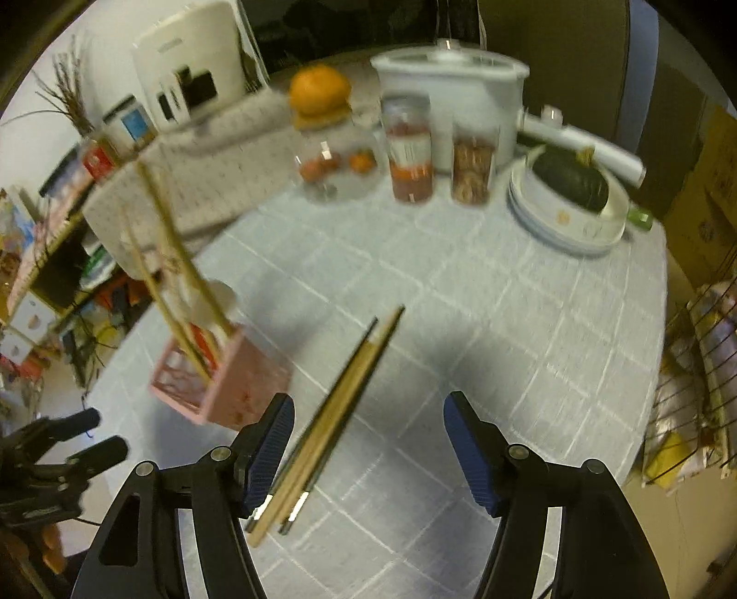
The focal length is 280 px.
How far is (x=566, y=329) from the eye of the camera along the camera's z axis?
241 millimetres

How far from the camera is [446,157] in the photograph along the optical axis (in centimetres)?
33.6

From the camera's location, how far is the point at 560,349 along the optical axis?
0.23 m

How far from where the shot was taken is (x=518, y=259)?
28.8 cm

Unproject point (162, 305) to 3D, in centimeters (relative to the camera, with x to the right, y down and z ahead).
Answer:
(-15.8, -1.4, 17.3)

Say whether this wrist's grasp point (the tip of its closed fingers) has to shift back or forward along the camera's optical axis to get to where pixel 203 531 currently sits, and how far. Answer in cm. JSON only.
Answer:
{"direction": "back", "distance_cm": 8.6}

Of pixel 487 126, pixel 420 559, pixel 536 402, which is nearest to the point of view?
pixel 420 559

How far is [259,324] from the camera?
0.987ft

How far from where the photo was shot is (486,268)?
29.0 centimetres

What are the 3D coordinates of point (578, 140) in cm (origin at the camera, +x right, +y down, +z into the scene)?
(28.8, -25.4, 25.0)

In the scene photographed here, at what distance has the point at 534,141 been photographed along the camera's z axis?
32.2 cm

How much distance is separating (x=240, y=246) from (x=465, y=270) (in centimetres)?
30.6

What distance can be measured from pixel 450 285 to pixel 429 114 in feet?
0.65

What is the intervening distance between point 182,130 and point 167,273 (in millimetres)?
501

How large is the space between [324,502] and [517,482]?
199 mm

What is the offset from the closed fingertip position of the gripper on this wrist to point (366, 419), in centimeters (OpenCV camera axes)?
(-0.4, 4.7, 10.8)

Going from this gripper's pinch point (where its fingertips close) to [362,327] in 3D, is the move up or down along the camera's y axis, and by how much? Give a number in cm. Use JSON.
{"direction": "up", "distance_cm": 3.3}

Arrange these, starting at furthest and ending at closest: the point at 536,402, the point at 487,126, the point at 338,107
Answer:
the point at 338,107
the point at 487,126
the point at 536,402

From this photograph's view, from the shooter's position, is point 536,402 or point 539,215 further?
point 539,215

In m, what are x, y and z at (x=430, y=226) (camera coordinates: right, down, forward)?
(0.074, -0.120, 0.330)

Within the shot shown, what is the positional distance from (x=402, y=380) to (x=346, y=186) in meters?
0.30

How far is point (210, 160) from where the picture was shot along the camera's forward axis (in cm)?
47.2

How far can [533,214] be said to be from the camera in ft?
0.89

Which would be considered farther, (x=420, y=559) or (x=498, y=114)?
(x=498, y=114)

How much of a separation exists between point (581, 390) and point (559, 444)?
58 mm

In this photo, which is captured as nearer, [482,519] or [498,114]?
[482,519]

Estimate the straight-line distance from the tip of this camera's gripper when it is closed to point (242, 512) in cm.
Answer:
8.0
